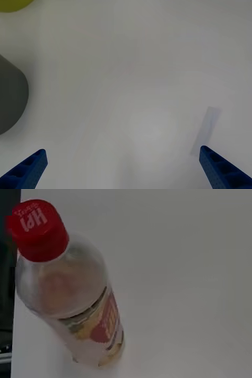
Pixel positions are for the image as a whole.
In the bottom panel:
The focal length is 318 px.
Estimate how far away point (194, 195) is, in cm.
45.4
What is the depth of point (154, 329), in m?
0.368
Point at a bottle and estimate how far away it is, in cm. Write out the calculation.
Position in the image: (69, 295)
Edges: (33, 312), (98, 254)
Apparent size = sqrt((98 - 33)**2 + (312 - 254)**2) = 87 px
Physical size ~ 6.1 cm
Distance = focal length * physical size / apparent size = 318 * 6.1 / 87 = 22.3 cm
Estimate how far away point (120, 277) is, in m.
0.396
